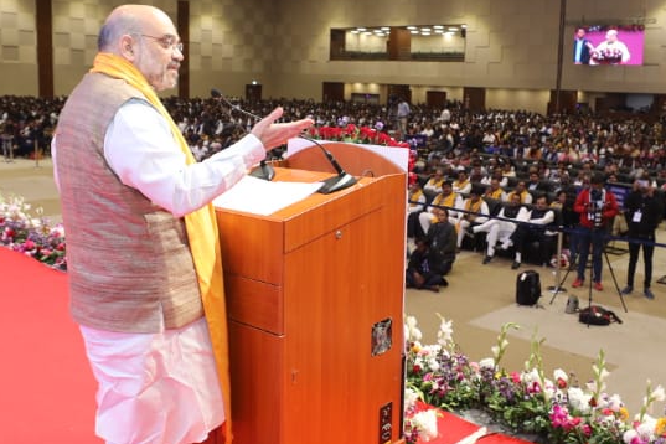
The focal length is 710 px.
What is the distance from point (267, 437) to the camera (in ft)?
7.84

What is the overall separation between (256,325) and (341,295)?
32cm

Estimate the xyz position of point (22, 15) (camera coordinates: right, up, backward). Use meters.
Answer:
(-12.86, 8.80, -31.08)

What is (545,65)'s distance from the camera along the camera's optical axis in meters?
28.7

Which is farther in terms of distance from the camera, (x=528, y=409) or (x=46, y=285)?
(x=46, y=285)

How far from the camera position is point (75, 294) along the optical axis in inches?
85.5

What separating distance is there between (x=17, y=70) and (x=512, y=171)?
80.6 feet

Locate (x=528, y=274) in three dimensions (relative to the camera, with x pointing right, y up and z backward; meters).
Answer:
(2.21, -0.57, -7.76)

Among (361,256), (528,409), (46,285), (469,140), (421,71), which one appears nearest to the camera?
(361,256)

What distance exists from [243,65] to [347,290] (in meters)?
37.8

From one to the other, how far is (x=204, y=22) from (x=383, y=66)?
30.9ft

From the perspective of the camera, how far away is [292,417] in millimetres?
2361

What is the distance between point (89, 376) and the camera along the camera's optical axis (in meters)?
3.97

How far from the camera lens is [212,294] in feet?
7.39

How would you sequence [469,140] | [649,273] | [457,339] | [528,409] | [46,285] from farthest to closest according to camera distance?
[469,140], [649,273], [457,339], [46,285], [528,409]

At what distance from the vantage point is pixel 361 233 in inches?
98.9

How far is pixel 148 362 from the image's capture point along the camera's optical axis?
2.14 m

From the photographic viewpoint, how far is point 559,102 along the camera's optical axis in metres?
28.7

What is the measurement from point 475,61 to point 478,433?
97.5 feet

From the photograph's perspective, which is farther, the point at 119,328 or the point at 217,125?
the point at 217,125

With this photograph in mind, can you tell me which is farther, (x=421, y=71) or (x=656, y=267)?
(x=421, y=71)

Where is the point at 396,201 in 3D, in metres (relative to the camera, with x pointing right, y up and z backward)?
(0.25, 0.08, -2.66)

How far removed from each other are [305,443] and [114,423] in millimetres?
617
